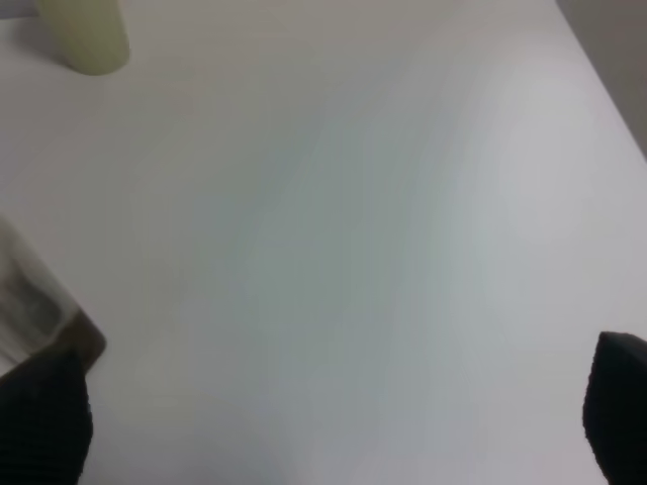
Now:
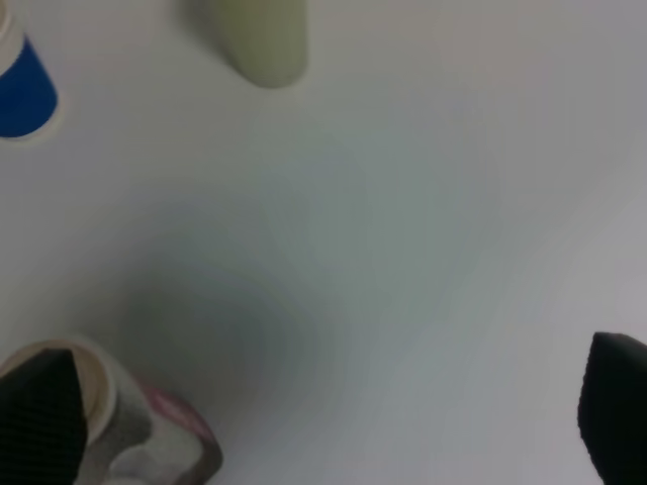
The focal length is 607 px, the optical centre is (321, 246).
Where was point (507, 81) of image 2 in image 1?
[279, 33]
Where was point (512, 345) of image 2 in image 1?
[319, 190]
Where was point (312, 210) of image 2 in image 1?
[143, 145]
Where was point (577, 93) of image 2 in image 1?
[331, 31]
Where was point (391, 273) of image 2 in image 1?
[217, 170]
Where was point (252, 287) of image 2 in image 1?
[101, 207]
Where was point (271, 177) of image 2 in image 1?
[102, 131]
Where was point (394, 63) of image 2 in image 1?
[189, 39]
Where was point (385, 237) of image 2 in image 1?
[207, 149]
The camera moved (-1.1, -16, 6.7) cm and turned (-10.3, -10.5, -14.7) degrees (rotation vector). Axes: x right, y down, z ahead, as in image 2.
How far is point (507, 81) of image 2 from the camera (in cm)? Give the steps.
Same point in image 1: (279, 33)
Lens distortion: small
Without the rotation = (279, 33) rotated by (10.3, 10.5, 14.7) degrees = (467, -91)
Parallax in y = -91 - 81 = -172 px
Pixels from centre = -91 - 246 = -337 px
Depth = (focal length * move down - pixels from centre * move ahead) / parallax = (607 * (-16) - (-337) * 6.7) / (-172) = (-9712 - (-2257.9)) / (-172) = -7454.1 / (-172) = 43.3 cm
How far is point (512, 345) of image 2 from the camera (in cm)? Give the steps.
Same point in image 1: (319, 190)
Lens distortion: small
Without the rotation = (319, 190) rotated by (10.3, 10.5, 14.7) degrees = (462, 92)
Parallax in y = 92 - 345 = -253 px
Pixels from centre = 92 - 246 = -154 px
Depth = (focal length * move down - pixels from centre * move ahead) / parallax = (607 * (-16) - (-154) * 6.7) / (-253) = (-9712 - (-1031.8)) / (-253) = -8680.2 / (-253) = 34.3 cm
